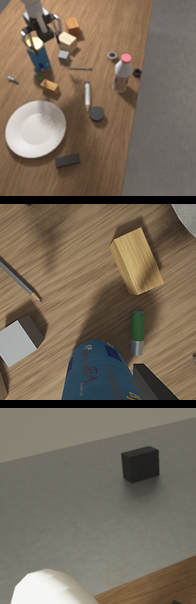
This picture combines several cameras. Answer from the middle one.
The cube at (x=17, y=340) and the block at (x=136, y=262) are 141 millimetres apart.
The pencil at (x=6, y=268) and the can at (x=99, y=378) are 156 millimetres apart.
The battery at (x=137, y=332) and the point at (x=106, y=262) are 87 millimetres apart.
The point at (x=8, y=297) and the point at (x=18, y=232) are 77 millimetres apart.
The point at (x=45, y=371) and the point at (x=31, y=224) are 177 millimetres apart.
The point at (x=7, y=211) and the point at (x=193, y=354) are 277 millimetres apart.
